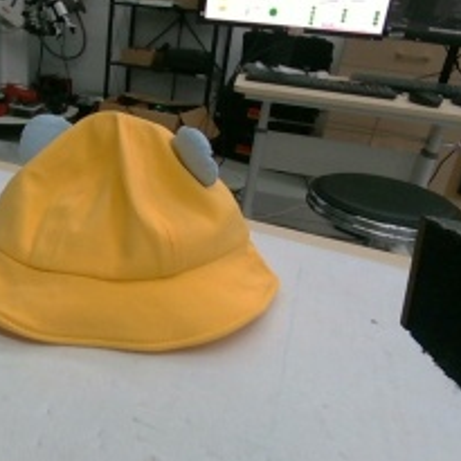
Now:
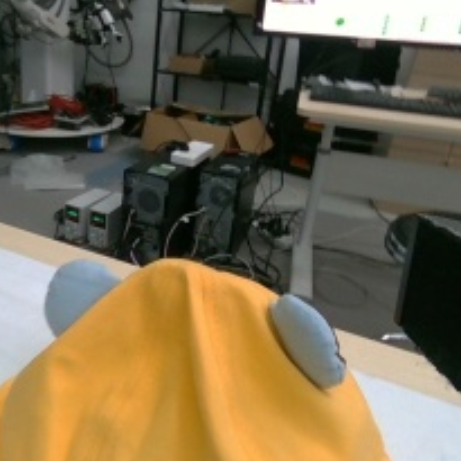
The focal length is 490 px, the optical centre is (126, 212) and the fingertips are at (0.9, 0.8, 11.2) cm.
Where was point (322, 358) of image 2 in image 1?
[205, 166]
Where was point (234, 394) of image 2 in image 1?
[148, 187]
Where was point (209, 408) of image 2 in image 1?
[132, 194]
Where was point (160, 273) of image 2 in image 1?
[99, 118]
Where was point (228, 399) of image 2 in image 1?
[144, 189]
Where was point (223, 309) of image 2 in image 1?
[141, 138]
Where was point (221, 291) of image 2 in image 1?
[140, 128]
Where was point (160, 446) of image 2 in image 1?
[99, 216]
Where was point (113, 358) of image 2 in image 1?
[68, 175]
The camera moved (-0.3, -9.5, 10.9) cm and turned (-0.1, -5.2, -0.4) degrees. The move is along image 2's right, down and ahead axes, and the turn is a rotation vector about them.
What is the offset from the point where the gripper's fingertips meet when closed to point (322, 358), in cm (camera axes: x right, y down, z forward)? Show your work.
Match in image 1: (205, 166)
Lens distortion: small
With the camera's turn undone = (205, 166) rotated by (0.1, 5.2, 0.4) degrees = (252, 165)
Parallax in y = 165 - 358 = -193 px
Pixels from centre = 165 - 212 = -47 px
Depth = (focal length · move down - pixels from centre · move ahead) / parallax = (490 · (-9.5) - (-47) · 10.9) / (-193) = (-4655 - (-512.3)) / (-193) = -4142.7 / (-193) = 21.5 cm
Right of the camera = (x - centre x) · depth / focal length = (322 - 126) · 21.5 / 490 = 8.6 cm
Down from the camera = (y - centre y) · depth / focal length = (358 - 212) · 21.5 / 490 = 6.4 cm
Offset = (right, down, depth) - fingertips = (8.6, 6.4, 21.5) - (0.9, 0.8, 11.2) = (7.7, 5.6, 10.3) cm
Between the fingers? no
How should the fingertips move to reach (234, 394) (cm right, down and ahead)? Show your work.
Match in image 1: (148, 187)
Lens distortion: small
With the camera's turn undone = (148, 187) rotated by (0.1, 5.2, 0.4) degrees = (193, 186)
Parallax in y = 186 - 394 = -208 px
Pixels from centre = 186 - 212 = -26 px
Depth = (focal length · move down - pixels from centre · move ahead) / parallax = (490 · (-9.5) - (-26) · 10.9) / (-208) = (-4655 - (-283.4)) / (-208) = -4371.6 / (-208) = 21.0 cm
Right of the camera = (x - centre x) · depth / focal length = (234 - 126) · 21.0 / 490 = 4.6 cm
Down from the camera = (y - centre y) · depth / focal length = (394 - 212) · 21.0 / 490 = 7.8 cm
Offset = (right, down, depth) - fingertips = (4.6, 7.8, 21.0) - (0.9, 0.8, 11.2) = (3.7, 7.0, 9.8) cm
Between the fingers? no
